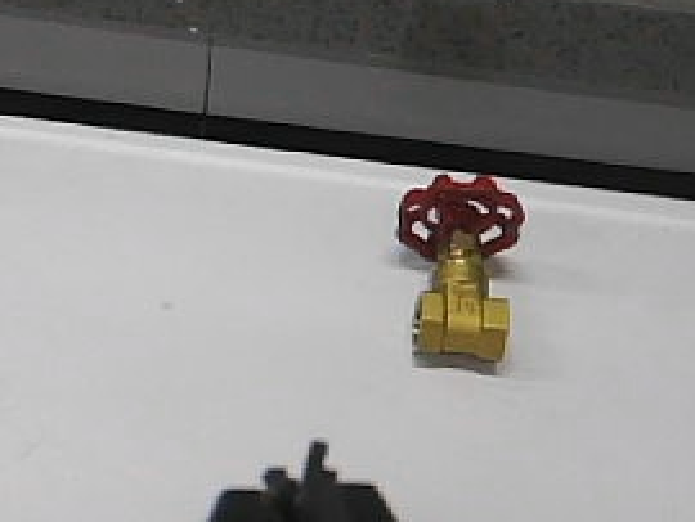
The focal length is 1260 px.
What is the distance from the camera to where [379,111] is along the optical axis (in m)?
0.583

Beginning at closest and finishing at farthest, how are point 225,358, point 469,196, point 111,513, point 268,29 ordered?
point 111,513
point 225,358
point 469,196
point 268,29

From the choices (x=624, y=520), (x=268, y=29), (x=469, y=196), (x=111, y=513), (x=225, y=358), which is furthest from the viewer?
(x=268, y=29)

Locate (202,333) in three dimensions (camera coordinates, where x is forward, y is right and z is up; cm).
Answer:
(48.8, -5.7, -2.8)

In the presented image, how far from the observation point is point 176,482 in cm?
42.9

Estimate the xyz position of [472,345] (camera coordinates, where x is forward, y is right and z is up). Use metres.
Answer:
(0.484, 0.048, -0.033)

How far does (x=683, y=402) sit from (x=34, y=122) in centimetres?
31.2

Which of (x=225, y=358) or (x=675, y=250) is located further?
(x=675, y=250)

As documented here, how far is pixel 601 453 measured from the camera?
18.39 inches

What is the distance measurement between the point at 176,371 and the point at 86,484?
2.49 inches

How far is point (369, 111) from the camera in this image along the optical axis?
58.3cm

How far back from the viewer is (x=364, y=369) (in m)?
0.485

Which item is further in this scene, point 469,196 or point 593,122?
point 593,122

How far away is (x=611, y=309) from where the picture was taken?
53.2 centimetres

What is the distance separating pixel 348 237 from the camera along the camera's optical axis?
547 mm

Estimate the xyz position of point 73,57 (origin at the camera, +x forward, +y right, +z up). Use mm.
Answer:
(569, -124, 92)

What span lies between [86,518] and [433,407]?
13.7 centimetres

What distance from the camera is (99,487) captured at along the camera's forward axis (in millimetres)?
422

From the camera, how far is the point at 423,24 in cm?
54.6

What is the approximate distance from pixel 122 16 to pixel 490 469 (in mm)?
253

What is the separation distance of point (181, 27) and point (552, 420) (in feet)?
0.766

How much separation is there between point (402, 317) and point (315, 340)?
0.129 ft

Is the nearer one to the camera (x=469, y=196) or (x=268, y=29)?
(x=469, y=196)
